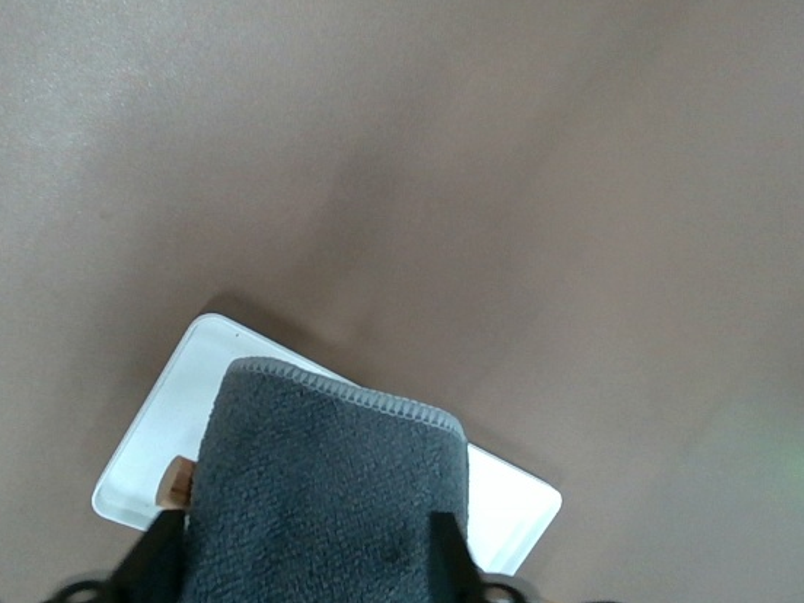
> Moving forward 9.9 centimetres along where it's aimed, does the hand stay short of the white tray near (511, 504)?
yes
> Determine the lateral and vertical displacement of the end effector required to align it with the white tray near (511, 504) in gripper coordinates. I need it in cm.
10.7 centimetres to the right, 5.7 centimetres down
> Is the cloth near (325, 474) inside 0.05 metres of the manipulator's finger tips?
yes
